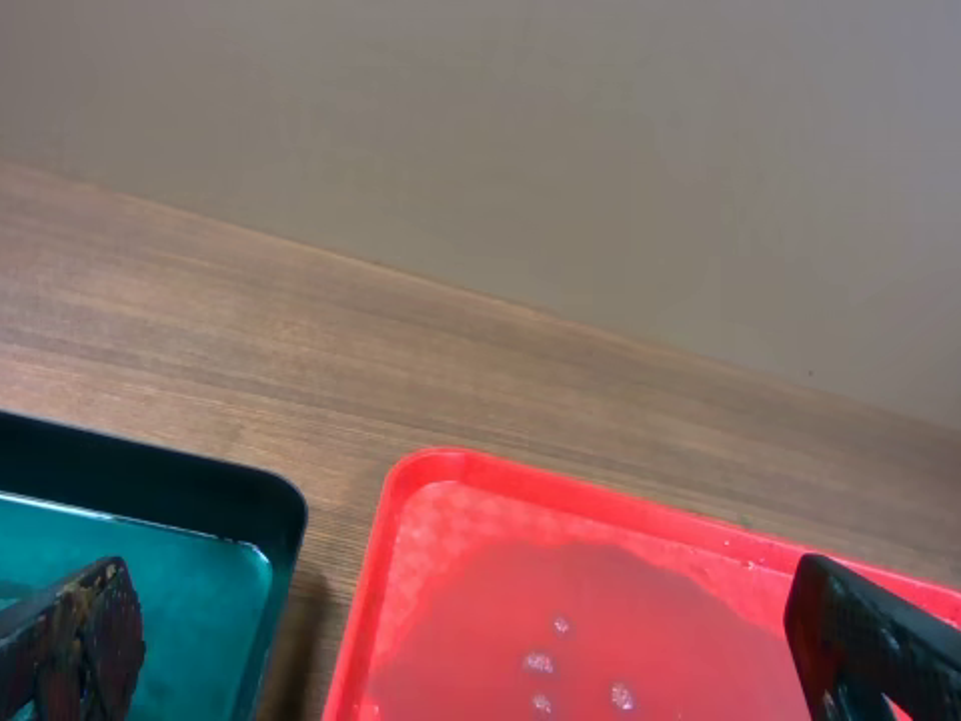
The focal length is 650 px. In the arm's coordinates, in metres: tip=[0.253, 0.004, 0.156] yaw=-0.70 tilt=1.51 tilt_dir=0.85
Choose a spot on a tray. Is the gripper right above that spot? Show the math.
Tray: at (631, 577)
Where the gripper would land: below the image
Error right in the image: about 0.147 m
Error up in the image: about 0.184 m
Image right, in the arm's axes = (cos(yaw), sin(yaw)) = (cos(-0.70), sin(-0.70)) = (0.765, -0.644)
Image up, in the arm's axes = (-sin(yaw), cos(yaw)) = (0.644, 0.765)
Move = error right * image right + error up * image up = 0.147 * (0.765, -0.644) + 0.184 * (0.644, 0.765) = (0.231, 0.046) m
Target = tip + move = (0.253, 0.004) + (0.231, 0.046) = (0.484, 0.050) m
Length of the move = sqrt(0.231^2 + 0.046^2) = 0.236 m
Lined up (within 0.02 m)? 0.236 >= 0.02, so no
